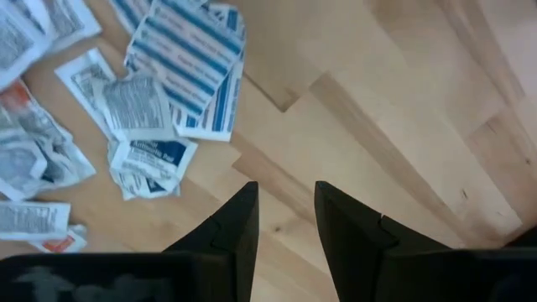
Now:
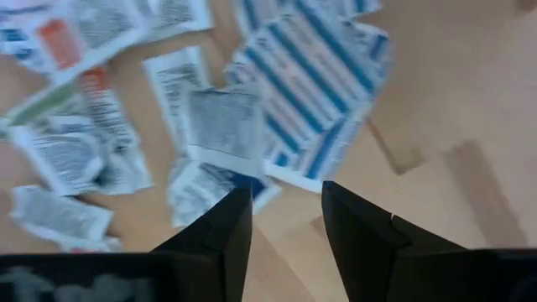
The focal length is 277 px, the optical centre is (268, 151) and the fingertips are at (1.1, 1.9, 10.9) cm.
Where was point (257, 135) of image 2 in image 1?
[165, 107]
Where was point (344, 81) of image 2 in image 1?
[217, 50]
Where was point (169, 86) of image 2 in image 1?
[83, 86]
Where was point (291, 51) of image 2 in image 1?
[169, 36]
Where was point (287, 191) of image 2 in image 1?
[203, 145]
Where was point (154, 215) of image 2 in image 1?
[107, 195]
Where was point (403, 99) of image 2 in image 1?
[265, 53]
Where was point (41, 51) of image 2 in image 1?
out of view
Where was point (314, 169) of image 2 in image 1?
[218, 123]
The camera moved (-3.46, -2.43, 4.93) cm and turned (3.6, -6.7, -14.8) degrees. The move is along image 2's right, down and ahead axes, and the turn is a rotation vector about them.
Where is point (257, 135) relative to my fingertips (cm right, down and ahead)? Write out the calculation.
In image 1: (165, 107)
Lens distortion: small
Corrected for the turn = (165, 107) rotated by (-3.6, 6.7, 14.8) degrees = (213, 106)
Parallax in x = 213 - 257 = -44 px
Pixels from centre = 213 - 268 = -55 px
Depth = (focal length × move right - pixels from centre × move ahead) / parallax = (277 × (-3.46) - (-55) × 4.93) / (-44) = (-958.42 - (-271.15)) / (-44) = -687.27 / (-44) = 15.6 cm
Right of the camera = (x - centre x) × depth / focal length = (257 - 268) × 15.6 / 277 = -0.6 cm
Down from the camera = (y - centre y) × depth / focal length = (135 - 151) × 15.6 / 277 = -0.9 cm
From the fingertips = (right, down, depth) - fingertips = (-0.6, -0.9, 15.6) - (1.1, 1.9, 10.9) = (-1.7, -2.8, 4.7) cm
Between the fingers? no
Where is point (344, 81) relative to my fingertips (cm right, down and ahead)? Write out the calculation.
In image 1: (217, 50)
Lens distortion: small
Corrected for the turn = (217, 50) rotated by (-3.6, 6.7, 14.8) degrees = (275, 65)
Parallax in x = 275 - 344 = -69 px
Pixels from centre = 275 - 268 = 7 px
Depth = (focal length × move right - pixels from centre × move ahead) / parallax = (277 × (-3.46) - 7 × 4.93) / (-69) = (-958.42 - 34.51) / (-69) = -992.93 / (-69) = 14.4 cm
Right of the camera = (x - centre x) × depth / focal length = (344 - 268) × 14.4 / 277 = 4.0 cm
Down from the camera = (y - centre y) × depth / focal length = (81 - 151) × 14.4 / 277 = -3.6 cm
From the fingertips = (right, down, depth) - fingertips = (4.0, -3.6, 14.4) - (1.1, 1.9, 10.9) = (2.9, -5.5, 3.5) cm
Between the fingers? no
